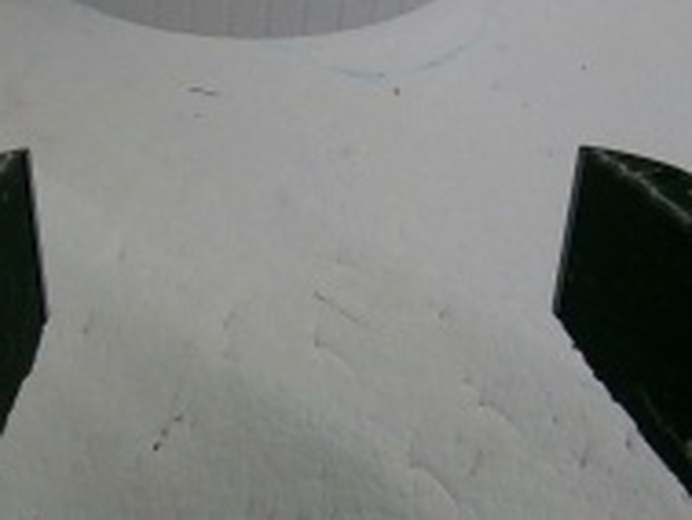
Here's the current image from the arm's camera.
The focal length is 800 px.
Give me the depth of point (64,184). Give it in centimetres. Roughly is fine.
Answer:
~17cm
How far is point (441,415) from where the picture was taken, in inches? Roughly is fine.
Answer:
~6in
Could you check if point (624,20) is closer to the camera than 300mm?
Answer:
Yes
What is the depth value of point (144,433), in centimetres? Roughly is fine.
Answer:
~14cm
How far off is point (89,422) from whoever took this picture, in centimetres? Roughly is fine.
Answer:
~14cm
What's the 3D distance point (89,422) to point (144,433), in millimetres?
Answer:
~10mm
